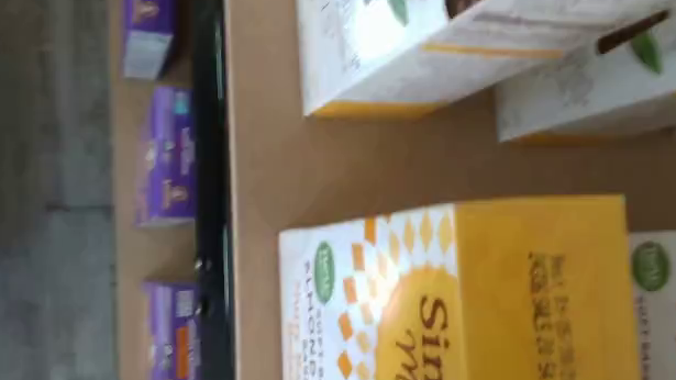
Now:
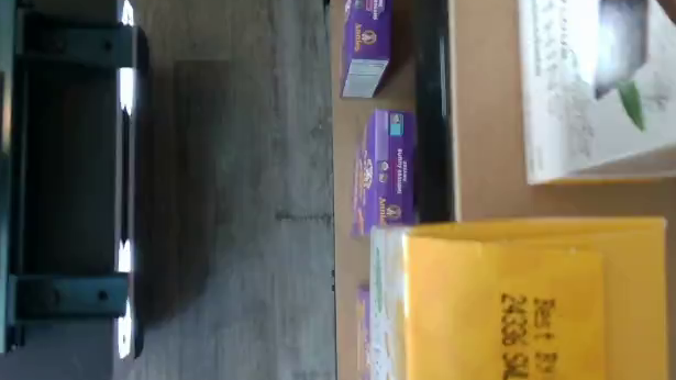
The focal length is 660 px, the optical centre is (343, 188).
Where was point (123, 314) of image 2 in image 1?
out of view
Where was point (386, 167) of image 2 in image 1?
[170, 146]
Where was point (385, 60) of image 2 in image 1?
[167, 35]
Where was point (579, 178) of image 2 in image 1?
[353, 100]
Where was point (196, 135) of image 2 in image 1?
out of view
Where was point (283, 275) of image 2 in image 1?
[54, 273]
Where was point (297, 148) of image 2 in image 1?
[71, 133]
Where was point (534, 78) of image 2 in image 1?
[308, 3]
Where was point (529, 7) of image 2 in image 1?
out of view
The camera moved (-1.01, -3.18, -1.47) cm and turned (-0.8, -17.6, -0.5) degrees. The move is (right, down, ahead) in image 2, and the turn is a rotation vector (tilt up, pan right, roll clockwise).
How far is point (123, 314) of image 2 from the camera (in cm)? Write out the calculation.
Same point in image 1: out of view, so can't triangulate
Estimated depth ≈ 62.5 cm
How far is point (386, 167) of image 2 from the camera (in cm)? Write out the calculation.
Same point in image 1: (170, 146)
Lens distortion: small
With the camera's turn undone = (170, 146) rotated by (0.8, 17.6, 0.5) degrees = (377, 138)
Parallax in y = 138 - 167 = -29 px
Pixels from centre = 138 - 188 = -50 px
Depth = (focal length · move down - pixels from centre · move ahead) / parallax = (660 · (-3.18) - (-50) · (-1.47)) / (-29) = (-2098.8 - 73.5) / (-29) = -2172.3 / (-29) = 74.9 cm
